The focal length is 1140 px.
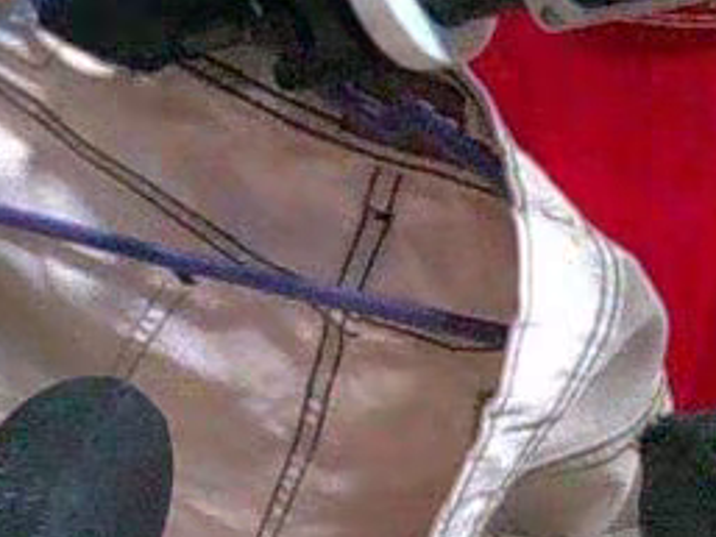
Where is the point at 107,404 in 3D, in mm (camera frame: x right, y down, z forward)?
(-20, 11, 91)

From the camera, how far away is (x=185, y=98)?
13.32 inches

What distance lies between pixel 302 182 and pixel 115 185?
0.195 feet

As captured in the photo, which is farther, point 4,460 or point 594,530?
point 594,530

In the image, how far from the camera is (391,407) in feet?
1.155

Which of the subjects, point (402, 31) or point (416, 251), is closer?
point (402, 31)

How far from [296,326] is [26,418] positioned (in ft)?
0.868

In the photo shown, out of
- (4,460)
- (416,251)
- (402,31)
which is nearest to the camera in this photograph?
(4,460)

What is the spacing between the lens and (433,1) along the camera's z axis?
25.3cm

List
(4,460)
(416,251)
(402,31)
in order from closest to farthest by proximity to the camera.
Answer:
1. (4,460)
2. (402,31)
3. (416,251)

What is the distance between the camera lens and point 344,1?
25.7cm

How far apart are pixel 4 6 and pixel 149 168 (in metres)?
0.063

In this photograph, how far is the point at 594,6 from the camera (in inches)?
9.40

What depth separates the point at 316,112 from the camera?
0.328 meters

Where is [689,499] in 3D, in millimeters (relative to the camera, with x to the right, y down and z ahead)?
(25, 18, 87)

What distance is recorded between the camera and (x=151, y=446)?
0.309 feet

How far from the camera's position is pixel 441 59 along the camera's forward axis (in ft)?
0.851

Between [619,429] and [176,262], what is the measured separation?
5.68 inches

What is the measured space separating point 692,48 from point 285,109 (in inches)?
8.26

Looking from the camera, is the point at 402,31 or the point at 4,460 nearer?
the point at 4,460

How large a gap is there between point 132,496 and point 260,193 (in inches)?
10.20

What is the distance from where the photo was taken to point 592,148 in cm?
48.8

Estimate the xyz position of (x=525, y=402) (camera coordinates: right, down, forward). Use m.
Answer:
(0.036, 0.030, 0.250)
